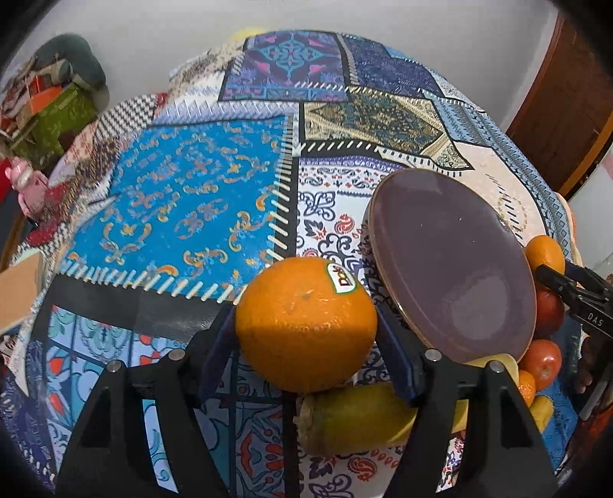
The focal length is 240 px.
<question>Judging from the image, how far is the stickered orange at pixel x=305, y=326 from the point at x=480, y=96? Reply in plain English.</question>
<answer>I'd say 1.976 m.</answer>
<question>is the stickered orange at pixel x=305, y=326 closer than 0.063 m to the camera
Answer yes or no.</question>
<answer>no</answer>
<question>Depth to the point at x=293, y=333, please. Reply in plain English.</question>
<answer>That's 0.083 m.</answer>
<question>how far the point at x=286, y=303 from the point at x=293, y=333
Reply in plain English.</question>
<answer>Approximately 0.012 m.</answer>
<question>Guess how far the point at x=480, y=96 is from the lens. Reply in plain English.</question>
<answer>It's about 1.097 m away.</answer>
